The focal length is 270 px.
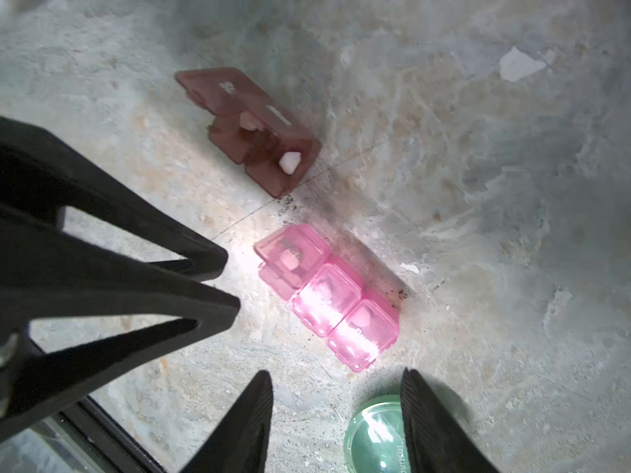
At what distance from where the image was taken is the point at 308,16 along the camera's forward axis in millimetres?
151

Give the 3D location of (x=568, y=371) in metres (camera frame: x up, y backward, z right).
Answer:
(-0.073, -0.148, 0.147)

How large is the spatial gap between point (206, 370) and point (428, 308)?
179 mm

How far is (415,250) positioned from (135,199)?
0.141 metres

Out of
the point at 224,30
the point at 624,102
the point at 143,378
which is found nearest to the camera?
the point at 624,102

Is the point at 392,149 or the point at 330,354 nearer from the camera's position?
the point at 392,149

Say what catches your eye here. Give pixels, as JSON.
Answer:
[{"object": "brown two-cell pillbox", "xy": [248, 131]}]

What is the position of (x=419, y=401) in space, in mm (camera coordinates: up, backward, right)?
(-42, -72, 29)

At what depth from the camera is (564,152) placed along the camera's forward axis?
5.11 inches

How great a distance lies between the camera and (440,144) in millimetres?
145

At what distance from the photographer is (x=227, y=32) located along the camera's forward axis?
166 mm

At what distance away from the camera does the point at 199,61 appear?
0.174 metres

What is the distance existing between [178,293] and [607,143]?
20.3cm

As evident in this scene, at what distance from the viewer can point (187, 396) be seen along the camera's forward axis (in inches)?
9.13

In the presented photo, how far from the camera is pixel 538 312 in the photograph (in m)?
0.147

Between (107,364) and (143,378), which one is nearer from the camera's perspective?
(107,364)

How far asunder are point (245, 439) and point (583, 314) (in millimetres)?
181

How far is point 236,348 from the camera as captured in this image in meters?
0.208
